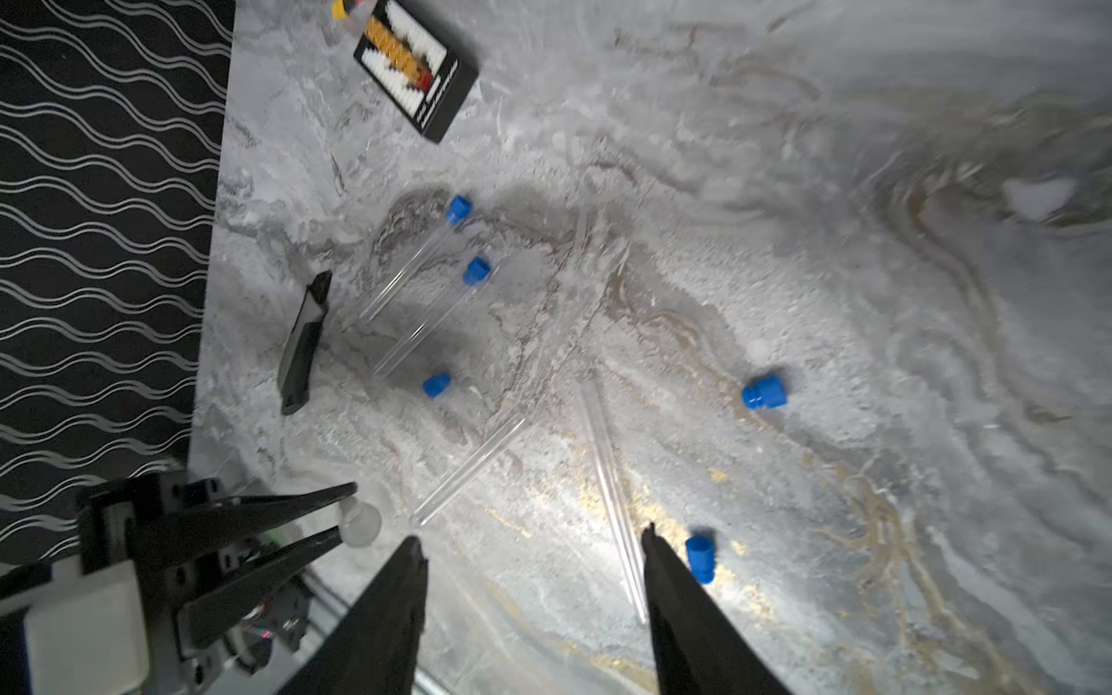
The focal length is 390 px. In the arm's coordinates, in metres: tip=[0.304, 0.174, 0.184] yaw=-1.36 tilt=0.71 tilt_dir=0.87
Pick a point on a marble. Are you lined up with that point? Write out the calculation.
Marble: pixel (731, 175)
Where the gripper would land, going straight down: (669, 446)
Offset right in the picture: about 0.042 m
Offset up in the picture: about 0.156 m
Picture right, in the arm's axes = (cos(yaw), sin(yaw)) = (cos(-1.36), sin(-1.36)) = (0.209, -0.978)
Picture up, in the arm's axes = (-sin(yaw), cos(yaw)) = (0.978, 0.209)
Move = offset right * picture right + offset up * picture up = 0.042 * (0.209, -0.978) + 0.156 * (0.978, 0.209) = (0.161, -0.008) m
Goal = tip + move = (0.304, 0.174) + (0.161, -0.008) = (0.465, 0.166) m
Distance to move = sqrt(0.161^2 + (-0.008)^2) = 0.161 m
Lined up (within 0.02 m)? 0.161 >= 0.02, so no
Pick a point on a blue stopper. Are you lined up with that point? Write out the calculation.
Blue stopper: pixel (762, 394)
Where the gripper would land, going straight down: (669, 446)
Offset right in the picture: about 0.053 m
Offset up in the picture: about 0.033 m
Picture right, in the arm's axes = (cos(yaw), sin(yaw)) = (cos(-1.36), sin(-1.36)) = (0.209, -0.978)
Picture up, in the arm's axes = (-sin(yaw), cos(yaw)) = (0.978, 0.209)
Move = offset right * picture right + offset up * picture up = 0.053 * (0.209, -0.978) + 0.033 * (0.978, 0.209) = (0.043, -0.045) m
Goal = tip + move = (0.304, 0.174) + (0.043, -0.045) = (0.347, 0.129) m
Distance to move = sqrt(0.043^2 + (-0.045)^2) = 0.062 m
Lined up (within 0.02 m)? 0.062 >= 0.02, so no
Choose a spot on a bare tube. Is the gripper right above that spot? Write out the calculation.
Bare tube: pixel (484, 454)
Where the gripper would land, going straight down: (669, 446)
Offset right in the picture: about -0.143 m
Offset up in the picture: about -0.018 m
Picture right, in the arm's axes = (cos(yaw), sin(yaw)) = (cos(-1.36), sin(-1.36)) = (0.209, -0.978)
Picture up, in the arm's axes = (-sin(yaw), cos(yaw)) = (0.978, 0.209)
Move = offset right * picture right + offset up * picture up = -0.143 * (0.209, -0.978) + (-0.018) * (0.978, 0.209) = (-0.047, 0.136) m
Goal = tip + move = (0.304, 0.174) + (-0.047, 0.136) = (0.257, 0.310) m
Distance to move = sqrt((-0.047)^2 + 0.136^2) = 0.144 m
Lined up (within 0.02 m)? 0.144 >= 0.02, so no
